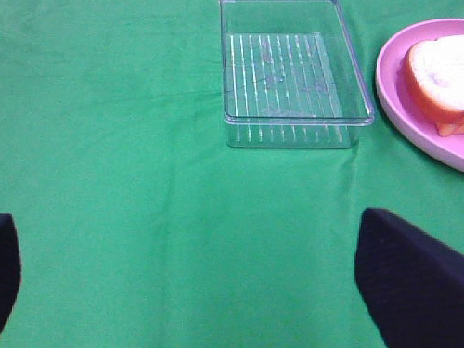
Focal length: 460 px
Determine the left-right offset of the bread from the fingertips. 10.5 inches to the right
Tell me the distance between the camera and the bread. 18.6 inches
